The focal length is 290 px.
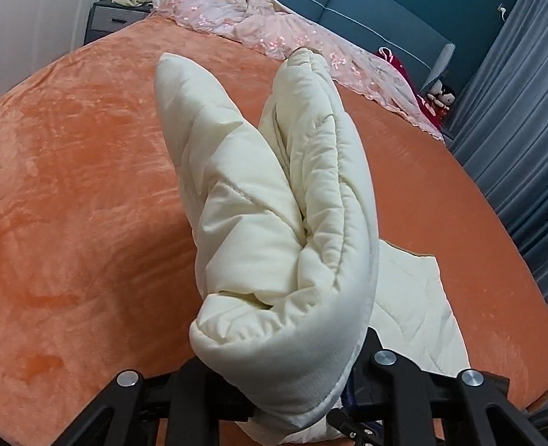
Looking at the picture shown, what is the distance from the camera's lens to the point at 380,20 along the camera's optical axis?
4.542 feet

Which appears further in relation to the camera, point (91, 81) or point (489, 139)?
point (489, 139)

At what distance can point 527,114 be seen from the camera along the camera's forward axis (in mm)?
1176

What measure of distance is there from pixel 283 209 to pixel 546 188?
167.8 cm

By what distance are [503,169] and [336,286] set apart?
1.84 m

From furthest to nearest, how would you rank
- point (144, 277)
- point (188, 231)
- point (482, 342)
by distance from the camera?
point (482, 342), point (188, 231), point (144, 277)

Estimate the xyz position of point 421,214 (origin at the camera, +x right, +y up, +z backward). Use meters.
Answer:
(0.368, 0.022, -0.676)

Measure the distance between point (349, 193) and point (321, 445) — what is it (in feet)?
0.90

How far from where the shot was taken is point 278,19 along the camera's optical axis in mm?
1173

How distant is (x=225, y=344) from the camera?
0.06 meters

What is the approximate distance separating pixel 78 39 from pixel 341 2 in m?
1.54

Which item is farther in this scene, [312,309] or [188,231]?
[188,231]

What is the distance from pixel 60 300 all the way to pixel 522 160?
6.290 ft

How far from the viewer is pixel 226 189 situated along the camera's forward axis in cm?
8.8

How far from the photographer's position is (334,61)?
1.25m

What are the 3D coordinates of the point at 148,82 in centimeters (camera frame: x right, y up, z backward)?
(-29.4, 32.4, -58.0)

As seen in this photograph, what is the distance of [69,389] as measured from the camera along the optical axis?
173mm

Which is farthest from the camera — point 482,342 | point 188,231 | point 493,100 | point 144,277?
point 493,100

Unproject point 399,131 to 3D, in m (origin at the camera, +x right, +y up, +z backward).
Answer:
(0.521, 0.388, -1.115)

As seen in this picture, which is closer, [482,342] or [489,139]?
[482,342]

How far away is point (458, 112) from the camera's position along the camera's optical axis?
1771 millimetres

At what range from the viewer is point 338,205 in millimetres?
82

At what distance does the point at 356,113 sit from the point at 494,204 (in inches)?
40.84
